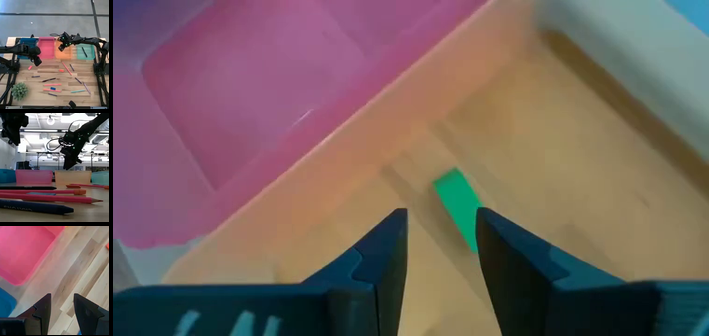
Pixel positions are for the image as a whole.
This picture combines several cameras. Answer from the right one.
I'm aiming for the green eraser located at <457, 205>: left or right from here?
Right, as far as I can tell.

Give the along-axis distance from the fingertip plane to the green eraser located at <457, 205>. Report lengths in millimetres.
About 65 mm, forward only.

